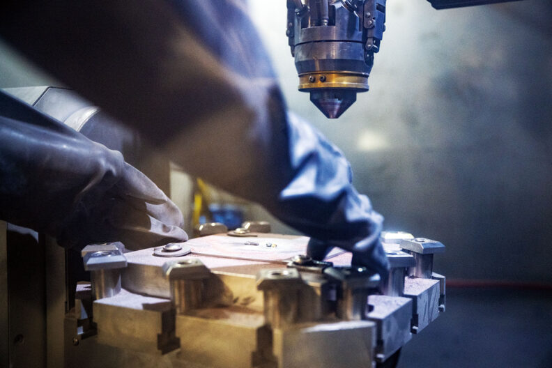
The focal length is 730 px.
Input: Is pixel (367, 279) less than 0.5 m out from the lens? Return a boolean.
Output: False
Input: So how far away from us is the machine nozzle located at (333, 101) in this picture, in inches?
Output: About 45 in.
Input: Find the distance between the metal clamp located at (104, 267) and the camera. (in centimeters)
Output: About 91 cm.
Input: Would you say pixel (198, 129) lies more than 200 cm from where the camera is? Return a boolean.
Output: False
